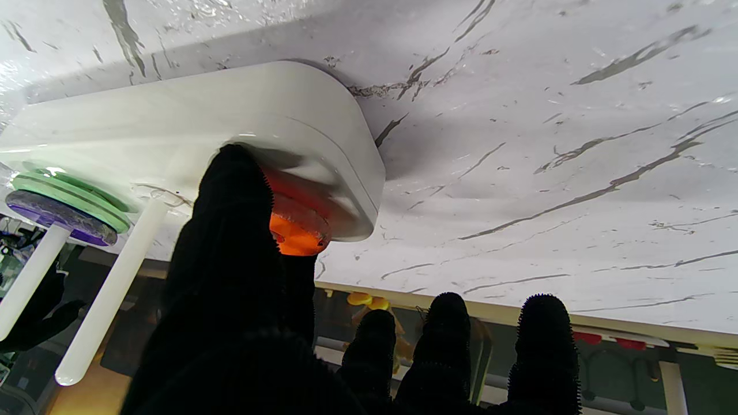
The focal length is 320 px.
The surface at [355, 166] is how far from the camera? Answer: 0.11m
The surface at [651, 308] is how far from the camera? Answer: 0.24m
The surface at [683, 164] is how far from the camera? Answer: 0.11m
The surface at [389, 51] is how far from the camera? Answer: 0.09m
The surface at [528, 169] is how far from the camera? Answer: 0.13m
The surface at [512, 168] is how far from the camera? Answer: 0.13m
What distance is the surface at [121, 181] from the camera at? Answer: 0.15m
Straight-line distance, the surface at [355, 166] to the surface at [121, 181]? Answer: 0.12m
